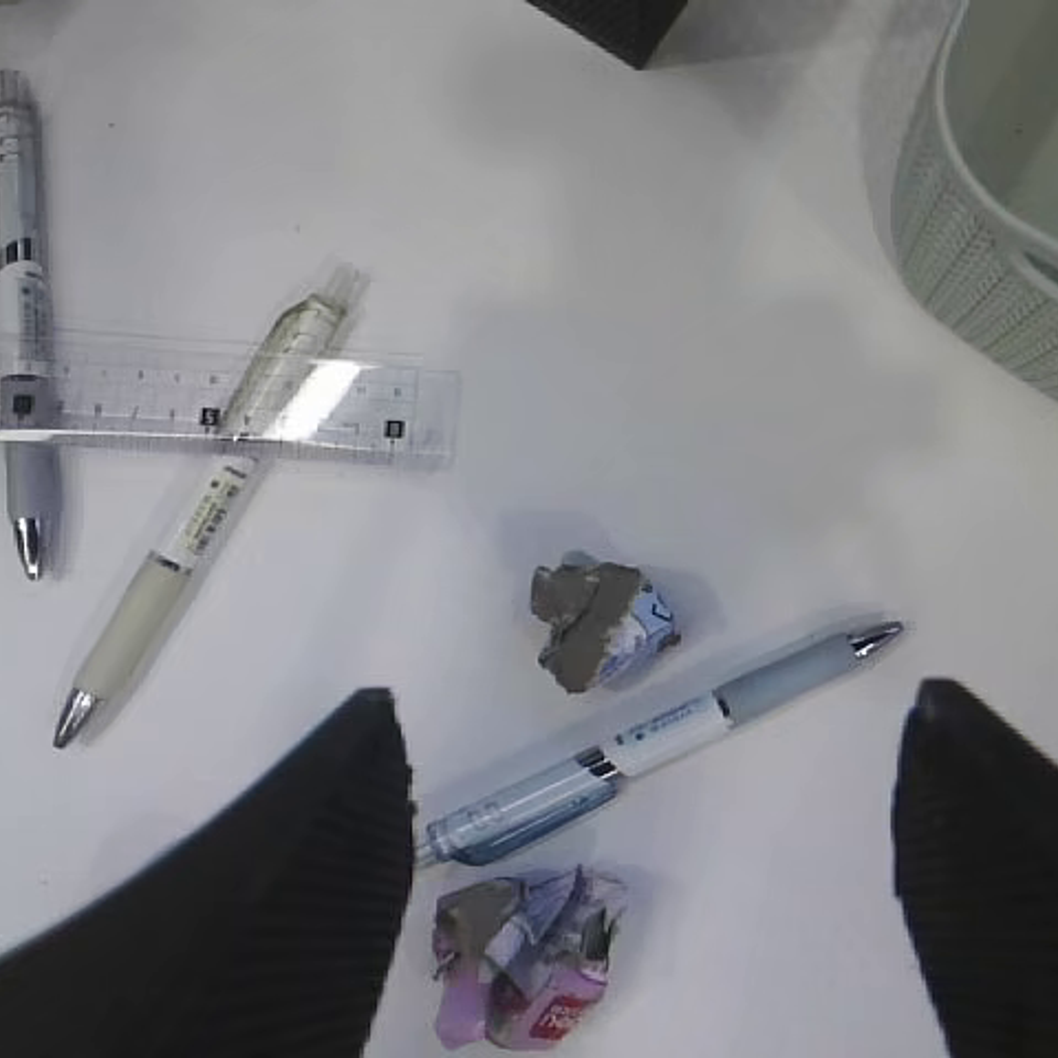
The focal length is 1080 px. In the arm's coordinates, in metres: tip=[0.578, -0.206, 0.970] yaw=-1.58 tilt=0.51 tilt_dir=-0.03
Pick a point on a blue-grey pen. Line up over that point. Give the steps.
Blue-grey pen: at (523, 814)
Spot straight below the gripper: (625, 637)
Error right in the picture ≈ -0.027 m
Error up in the picture ≈ -0.046 m
Picture right, in the arm's axes = (cos(yaw), sin(yaw)) = (cos(-1.58), sin(-1.58)) = (-0.009, -1.000)
Picture up, in the arm's axes = (-sin(yaw), cos(yaw)) = (1.000, -0.009)
Move = error right * picture right + error up * picture up = -0.027 * (-0.009, -1.000) + (-0.046) * (1.000, -0.009) = (-0.046, 0.027) m
Target = tip + move = (0.578, -0.206) + (-0.046, 0.027) = (0.532, -0.179) m
Distance to move = sqrt((-0.046)^2 + 0.027^2) = 0.053 m
Lined up before the move (within 0.02 m)? 0.053 >= 0.02, so no
